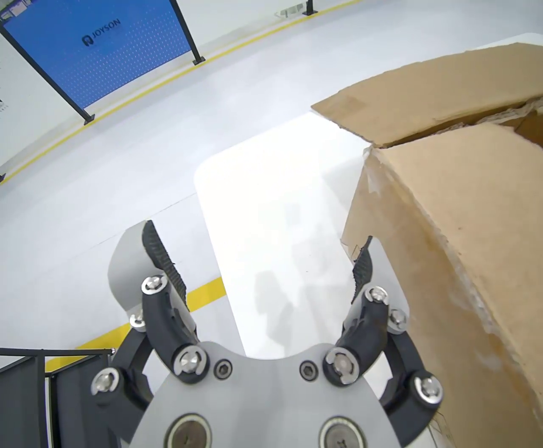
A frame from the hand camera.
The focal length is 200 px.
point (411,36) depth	1.57 m.
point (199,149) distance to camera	1.46 m.
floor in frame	Yep.
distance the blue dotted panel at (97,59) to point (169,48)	0.70 m.
